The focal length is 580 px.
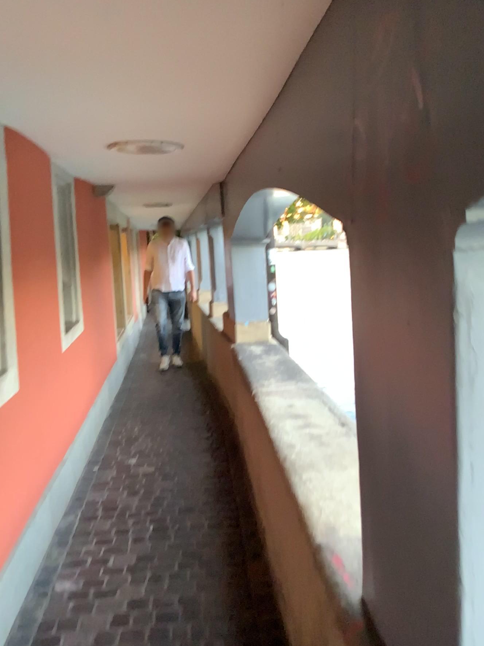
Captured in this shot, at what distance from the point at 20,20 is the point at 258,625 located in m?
2.14

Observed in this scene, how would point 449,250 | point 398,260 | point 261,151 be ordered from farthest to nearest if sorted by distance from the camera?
point 261,151, point 398,260, point 449,250

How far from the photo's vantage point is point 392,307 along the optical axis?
1004 millimetres

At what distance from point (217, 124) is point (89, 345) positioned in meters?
2.25

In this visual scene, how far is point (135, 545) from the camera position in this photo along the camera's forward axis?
9.31ft

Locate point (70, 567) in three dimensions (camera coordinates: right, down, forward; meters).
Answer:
(-0.78, 1.11, 2.66)

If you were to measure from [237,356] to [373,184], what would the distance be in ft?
10.7

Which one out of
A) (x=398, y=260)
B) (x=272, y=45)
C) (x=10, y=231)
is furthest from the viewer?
(x=10, y=231)

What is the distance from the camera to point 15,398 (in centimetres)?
244

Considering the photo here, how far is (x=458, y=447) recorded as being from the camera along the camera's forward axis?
844 mm

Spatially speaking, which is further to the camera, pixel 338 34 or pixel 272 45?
pixel 272 45

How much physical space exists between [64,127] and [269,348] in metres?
2.15

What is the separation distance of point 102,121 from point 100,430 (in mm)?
2664

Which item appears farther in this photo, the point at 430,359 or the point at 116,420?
the point at 116,420

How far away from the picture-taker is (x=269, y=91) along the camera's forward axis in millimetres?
2034

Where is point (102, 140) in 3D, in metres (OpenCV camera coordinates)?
(-0.72, -0.94, 2.98)

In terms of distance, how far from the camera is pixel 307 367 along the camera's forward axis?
349cm

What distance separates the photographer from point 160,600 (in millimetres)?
2402

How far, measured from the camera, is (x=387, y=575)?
115cm

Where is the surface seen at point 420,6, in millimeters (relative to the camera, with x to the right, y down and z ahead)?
(251, -445, 807)

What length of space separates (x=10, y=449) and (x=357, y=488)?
1429 millimetres

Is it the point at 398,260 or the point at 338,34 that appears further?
the point at 338,34

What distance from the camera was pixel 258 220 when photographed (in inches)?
163
